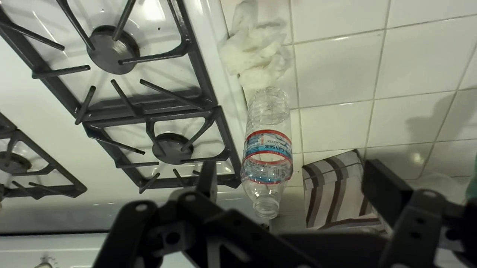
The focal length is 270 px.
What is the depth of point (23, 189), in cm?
66.7
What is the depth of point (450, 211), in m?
0.112
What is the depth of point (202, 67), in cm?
39.0
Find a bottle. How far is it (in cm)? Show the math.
Position in the image: (267, 162)
Edges: (243, 150), (291, 155)
Span in pixels = sqrt((291 - 243)^2 + (155 - 150)^2) = 48 px
Real span: about 5.8 cm
Distance from the camera = focal length * real span / span in pixels = 270 * 5.8 / 48 = 32.6 cm
